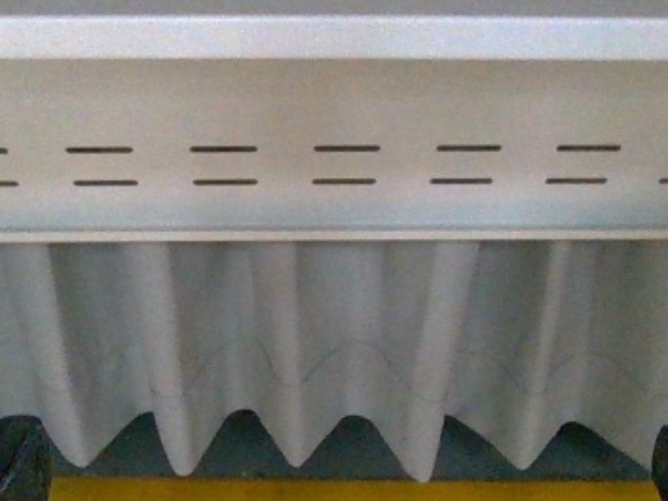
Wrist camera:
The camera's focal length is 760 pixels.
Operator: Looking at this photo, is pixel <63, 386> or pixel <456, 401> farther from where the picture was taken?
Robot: Pixel <456, 401> is deeper.
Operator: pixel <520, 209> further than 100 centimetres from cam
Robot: no
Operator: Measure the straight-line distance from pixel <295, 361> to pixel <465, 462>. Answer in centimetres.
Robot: My estimate is 24.4 centimetres.
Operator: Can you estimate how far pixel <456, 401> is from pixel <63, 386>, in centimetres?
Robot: Best guess: 40.3 centimetres.
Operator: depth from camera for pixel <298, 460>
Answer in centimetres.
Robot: It's about 77.1 centimetres away.
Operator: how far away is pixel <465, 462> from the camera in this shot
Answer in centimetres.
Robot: 81.9 centimetres from the camera.
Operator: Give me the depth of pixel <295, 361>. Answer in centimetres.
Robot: It's about 70.5 centimetres away.
